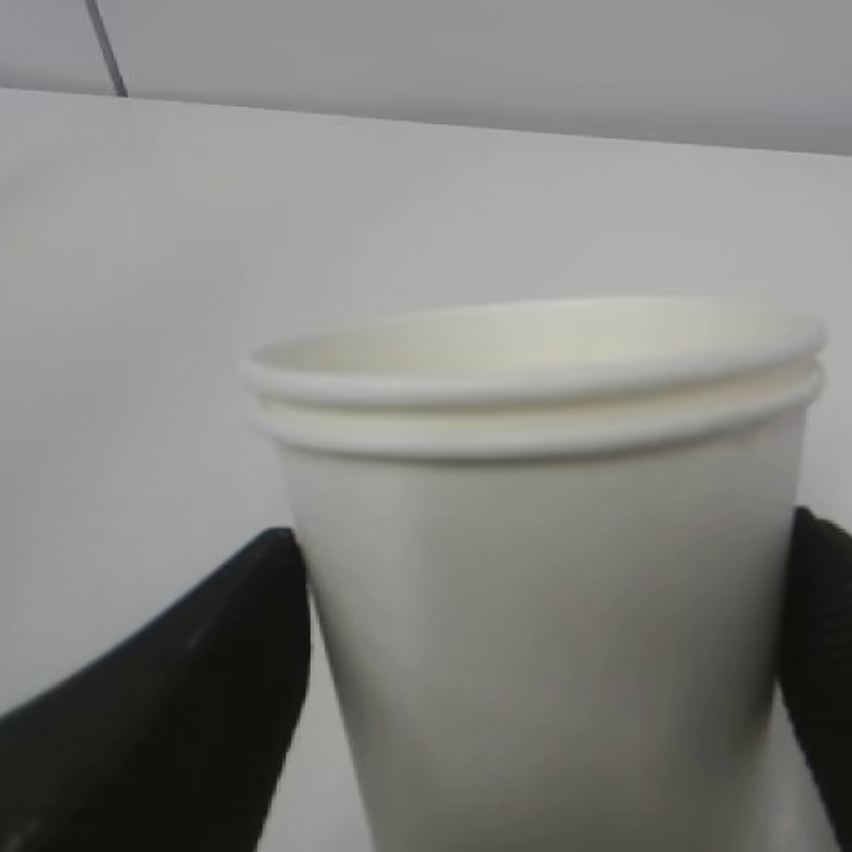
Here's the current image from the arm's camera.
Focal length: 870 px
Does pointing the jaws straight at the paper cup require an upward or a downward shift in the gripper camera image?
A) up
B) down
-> A)
